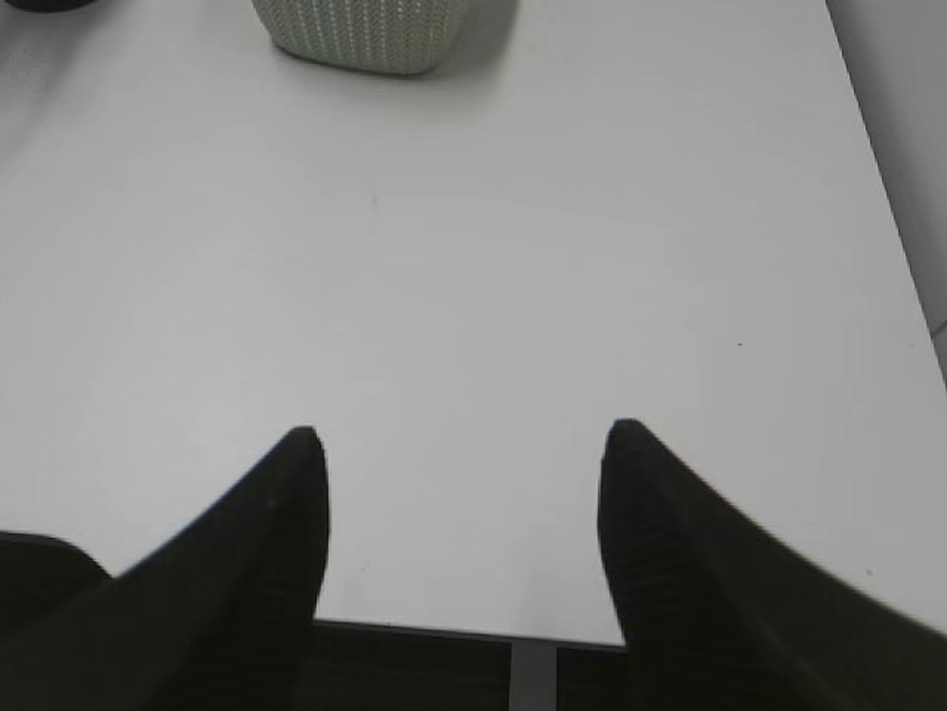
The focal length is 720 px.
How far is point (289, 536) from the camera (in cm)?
9.6
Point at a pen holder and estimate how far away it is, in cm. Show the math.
Location: (373, 36)
Opposite edges: (273, 37), (453, 37)
Apparent span = 453 - 273 = 180 px
Actual span ≈ 11.4 cm
Depth = focal length · actual span / apparent span = 720 · 11.4 / 180 = 45.6 cm
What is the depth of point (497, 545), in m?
0.325
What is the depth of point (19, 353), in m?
0.353
